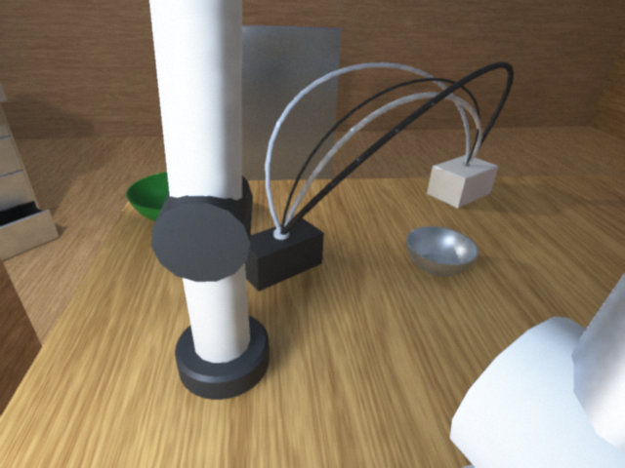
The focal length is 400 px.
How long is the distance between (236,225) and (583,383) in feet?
0.772

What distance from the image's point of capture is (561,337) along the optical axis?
213mm

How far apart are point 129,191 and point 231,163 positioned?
459 millimetres

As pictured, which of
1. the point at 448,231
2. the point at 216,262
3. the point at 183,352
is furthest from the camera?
the point at 448,231

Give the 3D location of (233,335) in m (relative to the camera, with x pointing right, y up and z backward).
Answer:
(-0.078, -0.101, -0.395)

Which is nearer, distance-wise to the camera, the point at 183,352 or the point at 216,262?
the point at 216,262

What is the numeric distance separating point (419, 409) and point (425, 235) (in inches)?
11.96

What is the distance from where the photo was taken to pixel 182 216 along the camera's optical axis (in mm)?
300

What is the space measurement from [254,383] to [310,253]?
0.716ft

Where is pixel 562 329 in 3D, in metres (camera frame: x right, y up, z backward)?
(0.138, -0.052, -0.219)

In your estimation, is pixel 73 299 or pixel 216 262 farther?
pixel 73 299

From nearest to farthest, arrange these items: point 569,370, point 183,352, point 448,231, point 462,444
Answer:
point 569,370
point 462,444
point 183,352
point 448,231

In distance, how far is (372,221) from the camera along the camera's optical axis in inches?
28.83

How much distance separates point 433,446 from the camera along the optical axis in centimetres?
37.7

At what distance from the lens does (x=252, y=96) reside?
5.910ft

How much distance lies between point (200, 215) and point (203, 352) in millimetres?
170

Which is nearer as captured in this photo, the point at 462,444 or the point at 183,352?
the point at 462,444

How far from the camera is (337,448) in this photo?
0.372 metres

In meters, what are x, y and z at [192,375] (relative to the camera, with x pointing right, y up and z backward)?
(-0.119, -0.141, -0.395)

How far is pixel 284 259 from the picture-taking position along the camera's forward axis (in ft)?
1.825

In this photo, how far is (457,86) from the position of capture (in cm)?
55.9

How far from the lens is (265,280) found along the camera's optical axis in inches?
21.66

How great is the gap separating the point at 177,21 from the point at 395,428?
0.390 meters
